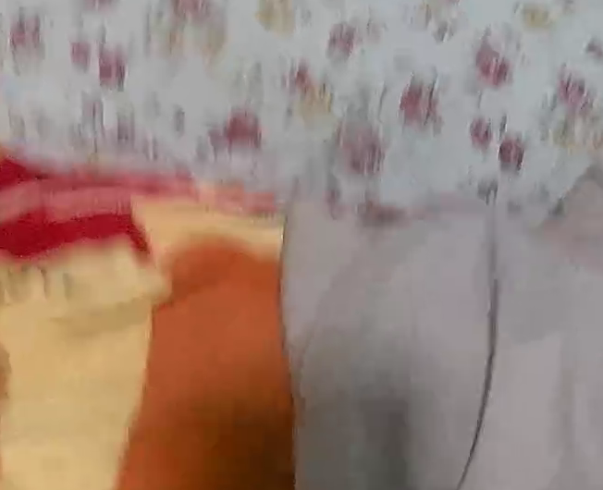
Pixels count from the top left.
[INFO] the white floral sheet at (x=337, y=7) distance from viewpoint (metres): 0.350
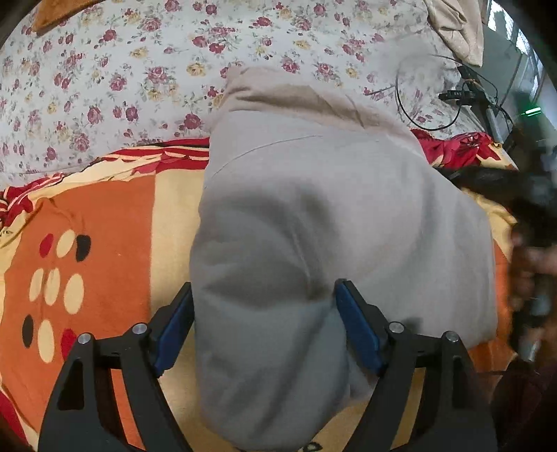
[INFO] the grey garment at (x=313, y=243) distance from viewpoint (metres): 0.110
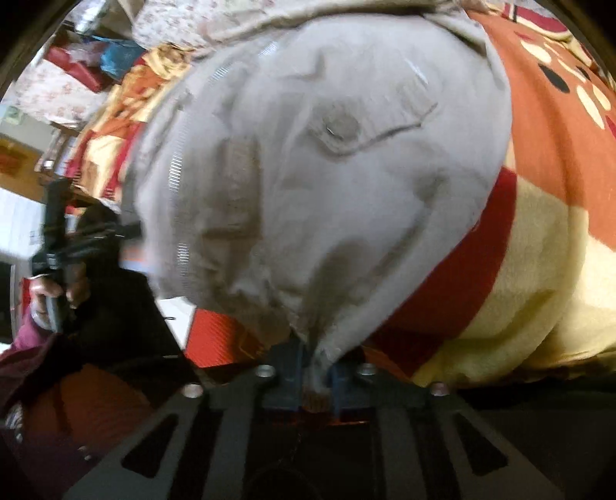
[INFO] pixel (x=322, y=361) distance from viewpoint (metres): 0.090
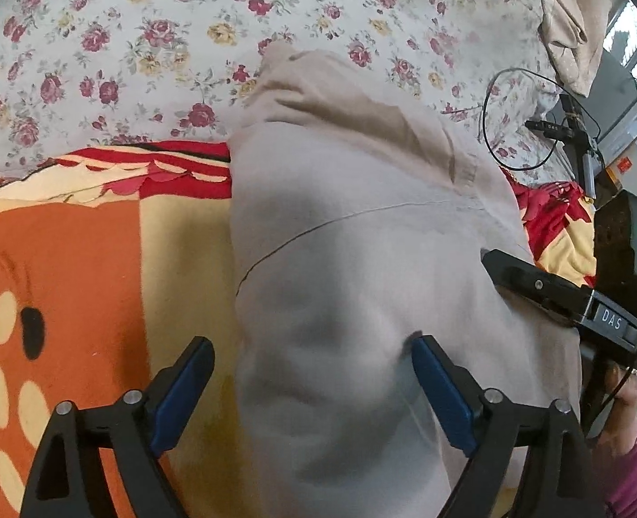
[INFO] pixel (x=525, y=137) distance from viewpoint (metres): 0.401
